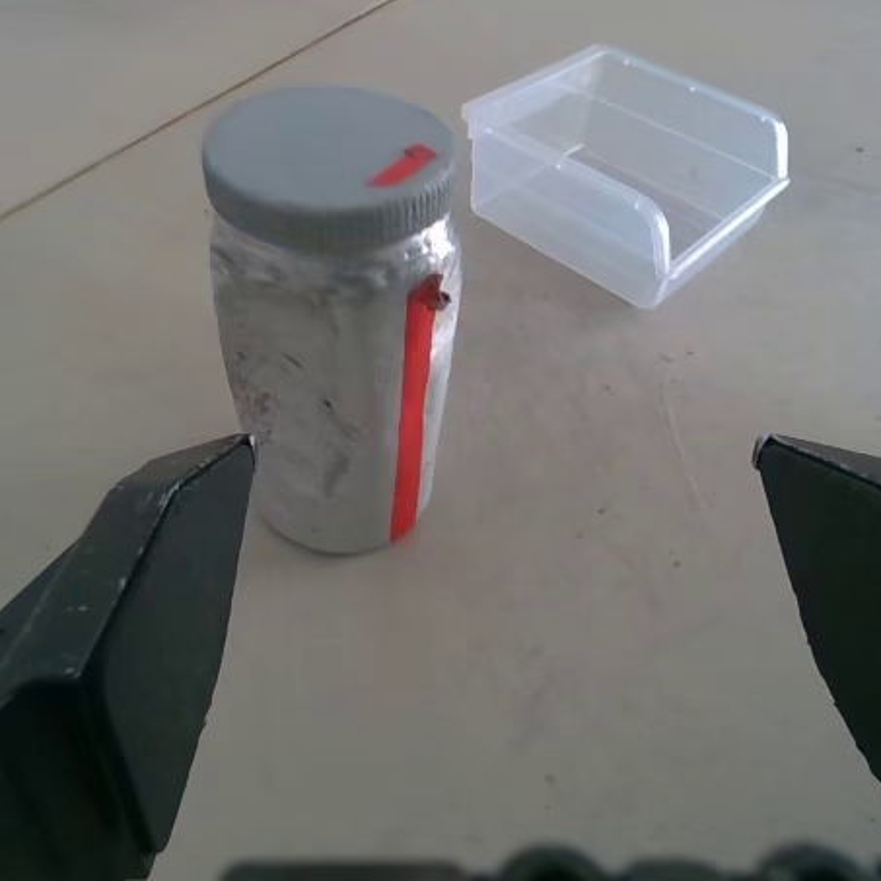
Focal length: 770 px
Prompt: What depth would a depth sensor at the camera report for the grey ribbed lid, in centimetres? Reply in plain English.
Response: The grey ribbed lid sits 14 centimetres from the camera.

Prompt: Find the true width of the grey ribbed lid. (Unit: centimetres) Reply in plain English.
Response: The width of the grey ribbed lid is 5 centimetres.

